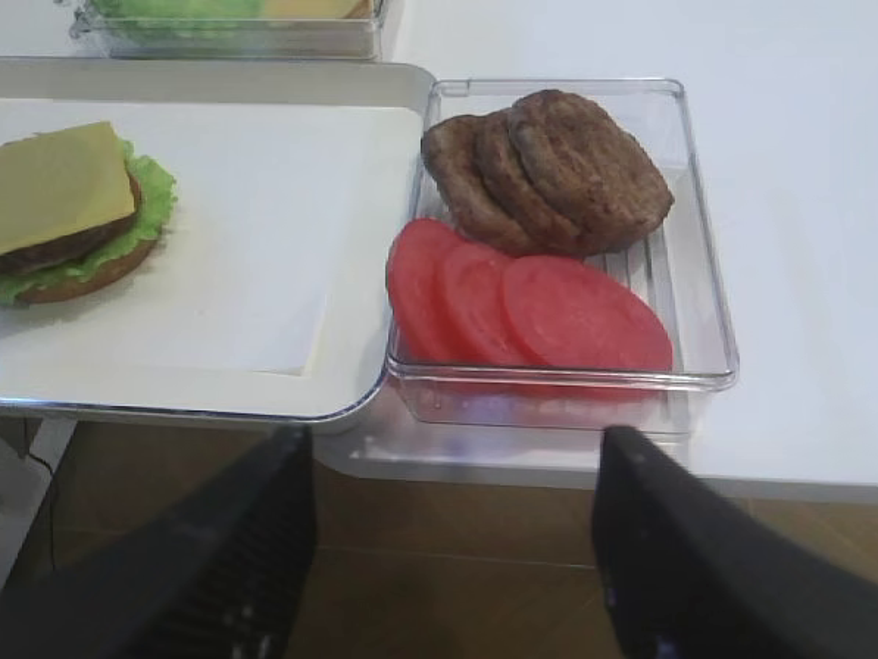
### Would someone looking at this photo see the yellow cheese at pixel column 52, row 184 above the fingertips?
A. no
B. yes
B. yes

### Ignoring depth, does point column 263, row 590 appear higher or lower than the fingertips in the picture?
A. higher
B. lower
B. lower

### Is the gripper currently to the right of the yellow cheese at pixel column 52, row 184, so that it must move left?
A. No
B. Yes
B. Yes

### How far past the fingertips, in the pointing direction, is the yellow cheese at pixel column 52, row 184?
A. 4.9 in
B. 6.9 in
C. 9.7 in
C. 9.7 in

